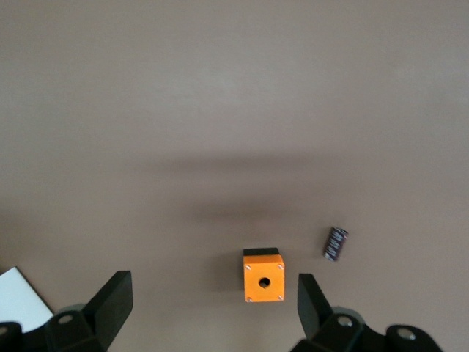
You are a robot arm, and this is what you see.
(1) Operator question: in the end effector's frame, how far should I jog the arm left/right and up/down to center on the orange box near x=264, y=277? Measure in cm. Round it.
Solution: 7 to the right and 17 down
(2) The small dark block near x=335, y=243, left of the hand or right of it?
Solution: right
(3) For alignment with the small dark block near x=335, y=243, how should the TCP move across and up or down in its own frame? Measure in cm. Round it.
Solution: 21 to the right and 11 down
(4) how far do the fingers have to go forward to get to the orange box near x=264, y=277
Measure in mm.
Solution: 352
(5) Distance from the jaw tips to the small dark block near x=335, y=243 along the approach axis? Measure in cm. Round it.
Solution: 37
